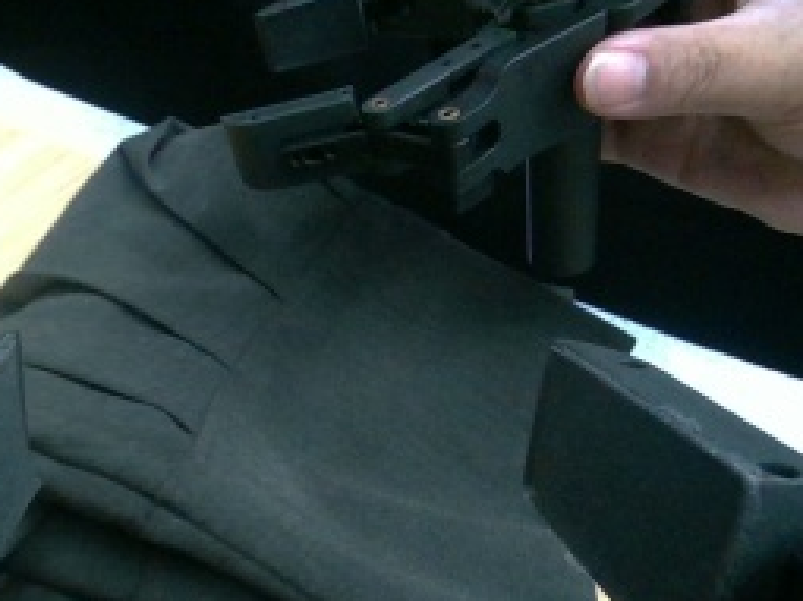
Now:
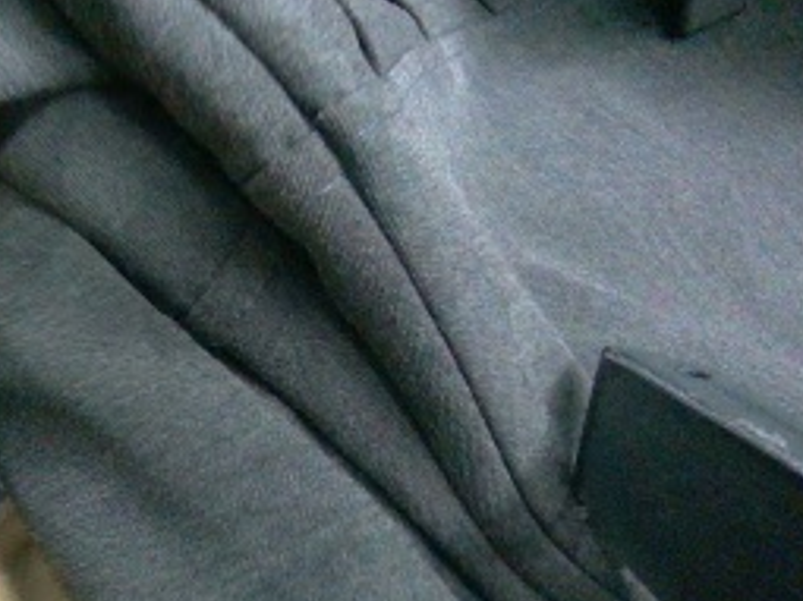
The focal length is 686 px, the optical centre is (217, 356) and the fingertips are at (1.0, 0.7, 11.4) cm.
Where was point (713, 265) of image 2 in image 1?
[443, 450]
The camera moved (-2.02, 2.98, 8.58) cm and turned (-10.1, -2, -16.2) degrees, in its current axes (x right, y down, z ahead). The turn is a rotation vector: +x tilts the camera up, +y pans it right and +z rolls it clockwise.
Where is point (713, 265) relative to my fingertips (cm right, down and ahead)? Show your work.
In image 1: (443, 450)
Lens distortion: small
Corrected for the turn = (443, 450) rotated by (10.1, 2, 16.2) degrees = (447, 393)
Parallax in x = 447 - 713 = -266 px
Pixels from centre = 447 - 217 = 230 px
Depth = (focal length * move right - pixels from centre * move ahead) / parallax = (686 * (-2.02) - 230 * 8.58) / (-266) = (-1385.72 - 1973.4) / (-266) = -3359.12 / (-266) = 12.6 cm
Right of the camera = (x - centre x) * depth / focal length = (713 - 217) * 12.6 / 686 = 9.1 cm
Down from the camera = (y - centre y) * depth / focal length = (265 - 356) * 12.6 / 686 = -1.7 cm
From the fingertips = (right, down, depth) - fingertips = (9.1, -1.7, 12.6) - (1.0, 0.7, 11.4) = (8.1, -2.4, 1.2) cm
Between the fingers? no
